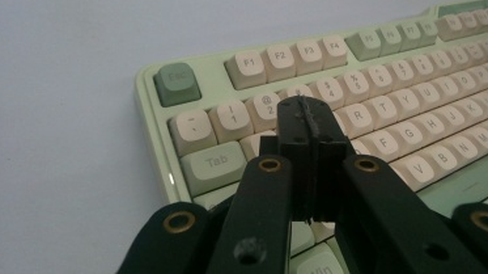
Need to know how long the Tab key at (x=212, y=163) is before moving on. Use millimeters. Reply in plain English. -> Physically, the Tab key at (x=212, y=163) is about 26 millimeters in length.
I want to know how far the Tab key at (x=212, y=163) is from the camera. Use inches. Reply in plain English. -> Relative to the camera, the Tab key at (x=212, y=163) sits at a depth of 4.8 inches.
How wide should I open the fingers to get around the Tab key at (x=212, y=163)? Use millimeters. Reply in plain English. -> In reality, the Tab key at (x=212, y=163) is 17 millimeters wide.
